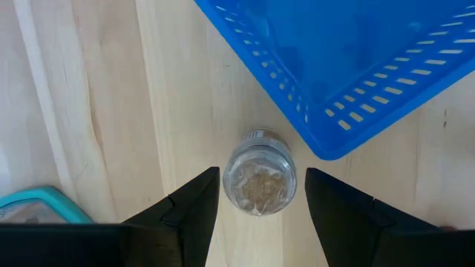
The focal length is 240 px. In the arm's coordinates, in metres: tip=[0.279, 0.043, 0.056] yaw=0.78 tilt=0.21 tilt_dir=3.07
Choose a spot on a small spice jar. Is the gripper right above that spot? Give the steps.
Small spice jar: at (260, 181)
Going straight down, the gripper lands at: (263, 171)
Error right in the picture ≈ -0.001 m
Error up in the picture ≈ -0.005 m
Picture right, in the arm's axes = (cos(yaw), sin(yaw)) = (cos(0.78), sin(0.78)) = (0.711, 0.703)
Picture up, in the arm's axes = (-sin(yaw), cos(yaw)) = (-0.703, 0.711)
Move = error right · picture right + error up · picture up = -0.001 · (0.711, 0.703) + (-0.005) · (-0.703, 0.711) = (0.003, -0.004) m
Target = tip + move = (0.279, 0.043) + (0.003, -0.004) = (0.282, 0.039) m
Distance to move = √(0.003² + (-0.004)²) = 0.005 m
Lined up (within 0.02 m)? 0.005 < 0.02, so yes
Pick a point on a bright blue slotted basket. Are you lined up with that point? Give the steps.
Bright blue slotted basket: at (350, 59)
Going straight down, the gripper lands at: (263, 171)
Error right in the picture ≈ 0.053 m
Error up in the picture ≈ 0.058 m
Picture right, in the arm's axes = (cos(yaw), sin(yaw)) = (cos(0.78), sin(0.78)) = (0.711, 0.703)
Picture up, in the arm's axes = (-sin(yaw), cos(yaw)) = (-0.703, 0.711)
Move = error right · picture right + error up · picture up = 0.053 · (0.711, 0.703) + 0.058 · (-0.703, 0.711) = (-0.003, 0.078) m
Target = tip + move = (0.279, 0.043) + (-0.003, 0.078) = (0.276, 0.121) m
Distance to move = √((-0.003)² + 0.078²) = 0.078 m
Lined up (within 0.02 m)? 0.078 ≥ 0.02, so no
